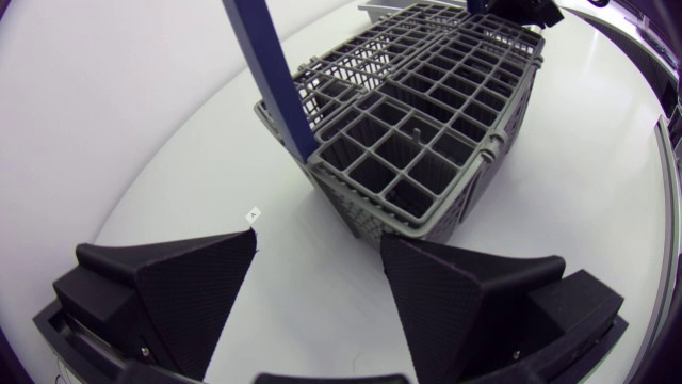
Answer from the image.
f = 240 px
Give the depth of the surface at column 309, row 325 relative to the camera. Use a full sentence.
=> From where the picture was taken, the surface at column 309, row 325 is about 17.8 cm away.
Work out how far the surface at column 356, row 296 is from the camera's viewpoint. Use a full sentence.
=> The camera depth at the surface at column 356, row 296 is 18.3 cm.
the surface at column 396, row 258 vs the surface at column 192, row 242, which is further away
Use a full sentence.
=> Between the surface at column 396, row 258 and the surface at column 192, row 242, the one lying at greater depth is the surface at column 396, row 258.
